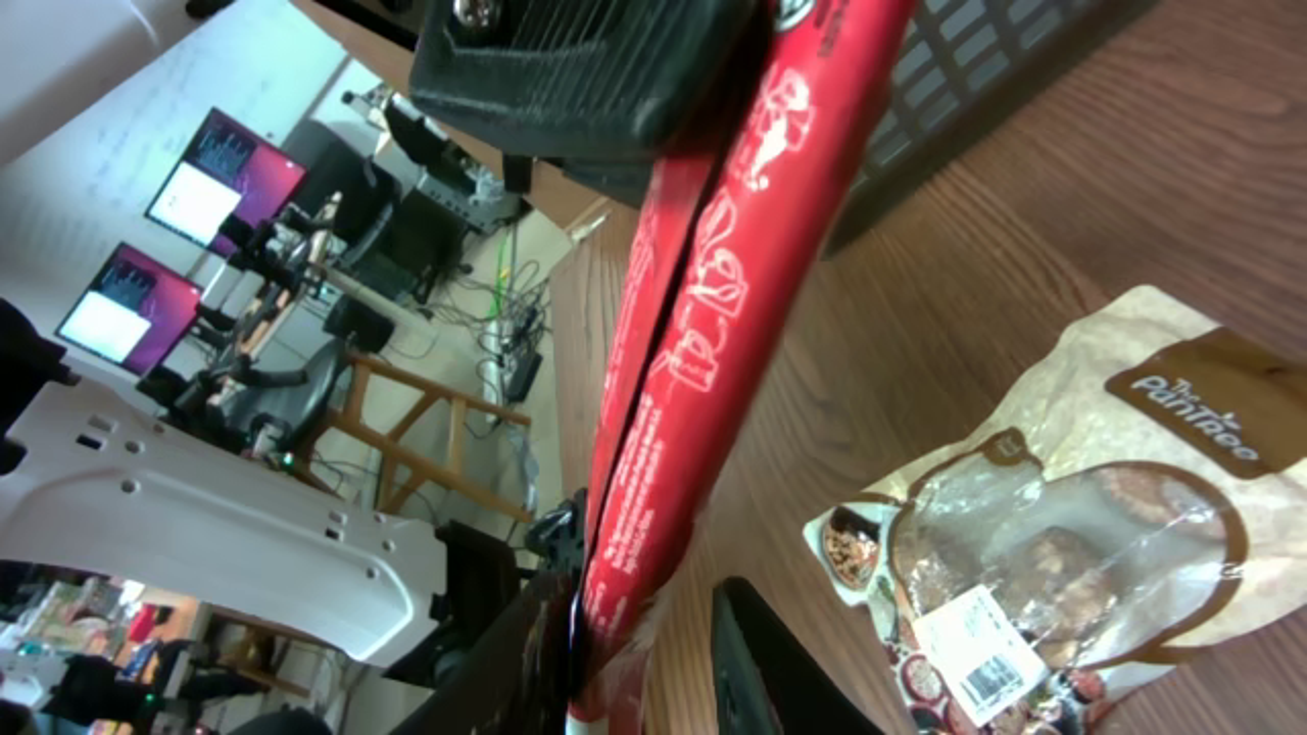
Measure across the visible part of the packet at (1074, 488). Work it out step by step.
Real size ≈ 14.0 cm
Edge pixels: (1013, 387), (1180, 662)
Size in pixels = √((1180 - 1013)² + (662 - 387)²) = 322 px
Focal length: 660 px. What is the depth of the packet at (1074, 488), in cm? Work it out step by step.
Depth = focal length × real size / size in pixels = 660 × 14.0 / 322 = 28.7 cm
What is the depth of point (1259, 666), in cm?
24.6
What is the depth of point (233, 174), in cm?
248.0
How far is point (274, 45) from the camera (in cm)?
337.0
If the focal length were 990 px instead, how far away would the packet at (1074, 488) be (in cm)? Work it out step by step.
Depth = focal length × real size / size in pixels = 990 × 14.0 / 322 = 43.0 cm
